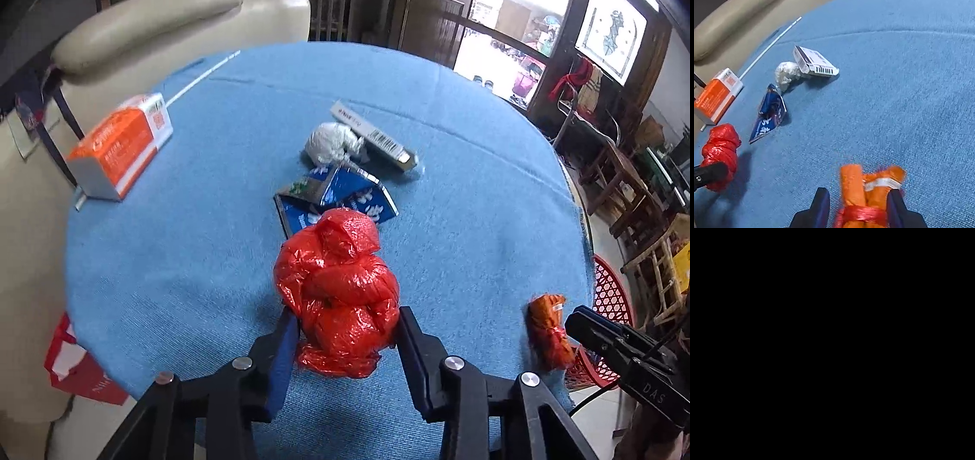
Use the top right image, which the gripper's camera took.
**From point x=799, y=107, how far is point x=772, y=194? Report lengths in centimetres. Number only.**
13.0

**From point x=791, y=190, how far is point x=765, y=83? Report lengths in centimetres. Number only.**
30.7

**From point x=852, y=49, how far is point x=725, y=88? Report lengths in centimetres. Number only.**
33.1

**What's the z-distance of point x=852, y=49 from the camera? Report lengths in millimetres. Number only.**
341

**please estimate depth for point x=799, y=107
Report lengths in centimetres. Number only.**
29.4

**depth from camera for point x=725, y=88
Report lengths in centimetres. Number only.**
47.6

